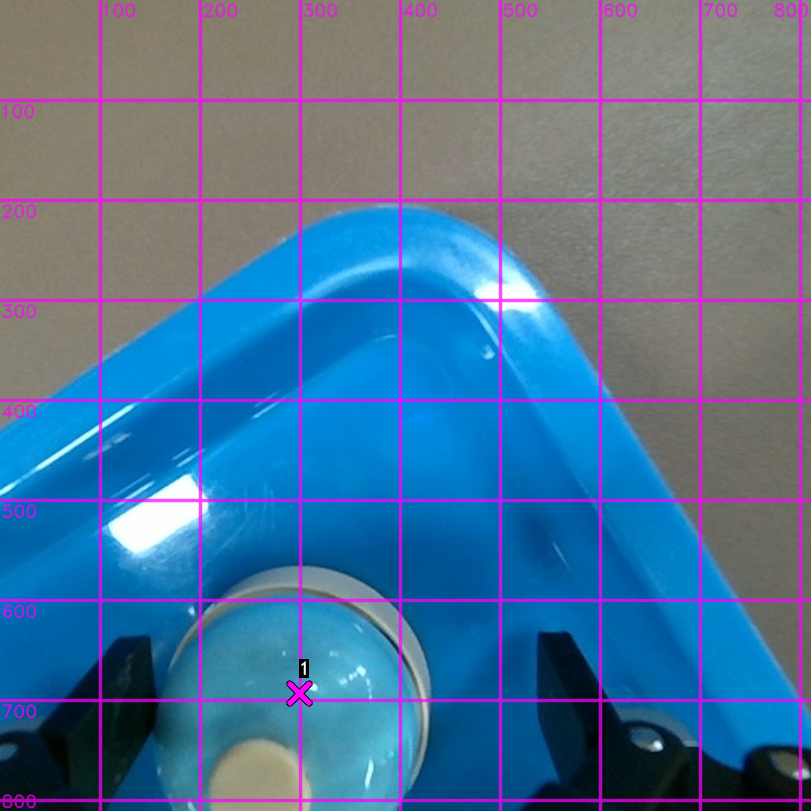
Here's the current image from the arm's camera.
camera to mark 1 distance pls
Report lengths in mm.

about 132 mm

